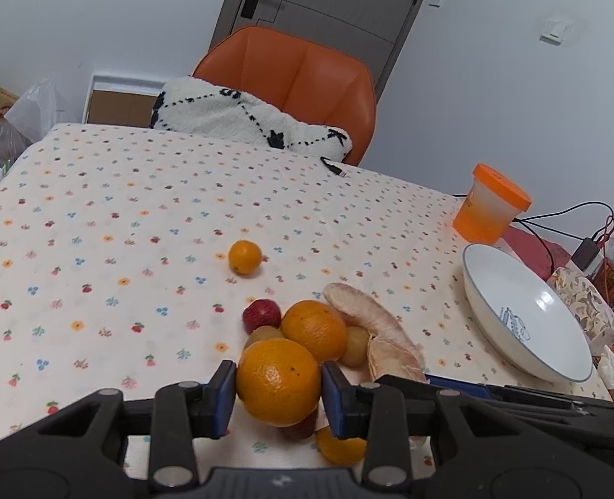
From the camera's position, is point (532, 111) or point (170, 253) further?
point (532, 111)

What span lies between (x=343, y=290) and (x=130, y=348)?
0.146 m

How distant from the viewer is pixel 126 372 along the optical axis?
0.569 ft

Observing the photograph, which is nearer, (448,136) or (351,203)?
(351,203)

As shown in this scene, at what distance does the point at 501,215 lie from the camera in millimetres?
489

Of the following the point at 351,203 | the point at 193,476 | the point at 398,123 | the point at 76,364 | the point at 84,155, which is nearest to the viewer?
the point at 193,476

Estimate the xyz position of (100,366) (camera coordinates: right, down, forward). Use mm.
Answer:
(-112, 62, 169)

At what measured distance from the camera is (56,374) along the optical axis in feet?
0.501

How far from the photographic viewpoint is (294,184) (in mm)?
441

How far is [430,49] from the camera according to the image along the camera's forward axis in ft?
4.812

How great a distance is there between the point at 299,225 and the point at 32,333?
26.2 centimetres

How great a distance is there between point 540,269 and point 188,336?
635mm

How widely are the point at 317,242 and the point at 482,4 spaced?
151.6cm

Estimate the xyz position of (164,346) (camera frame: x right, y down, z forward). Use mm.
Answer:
(-83, 56, 198)

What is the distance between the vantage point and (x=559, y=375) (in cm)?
26.4

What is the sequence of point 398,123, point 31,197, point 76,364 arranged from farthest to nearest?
point 398,123 → point 31,197 → point 76,364

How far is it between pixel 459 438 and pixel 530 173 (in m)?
1.221

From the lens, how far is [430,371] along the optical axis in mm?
264

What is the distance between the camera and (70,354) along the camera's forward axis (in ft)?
0.544

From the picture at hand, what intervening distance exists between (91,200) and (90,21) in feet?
4.804

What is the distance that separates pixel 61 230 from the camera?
0.778 feet

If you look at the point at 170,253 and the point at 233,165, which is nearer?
the point at 170,253

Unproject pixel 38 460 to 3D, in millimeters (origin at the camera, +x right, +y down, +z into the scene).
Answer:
(-52, 40, 48)
